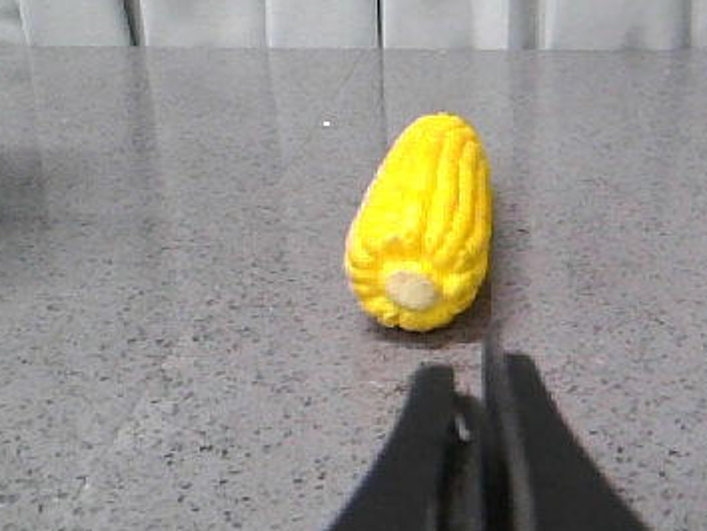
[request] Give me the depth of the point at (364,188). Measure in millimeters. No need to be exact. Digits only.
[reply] 497
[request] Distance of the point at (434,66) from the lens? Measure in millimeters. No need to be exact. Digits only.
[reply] 714
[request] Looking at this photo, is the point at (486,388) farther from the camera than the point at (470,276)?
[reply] nope
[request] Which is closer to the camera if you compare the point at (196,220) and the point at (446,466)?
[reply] point at (446,466)
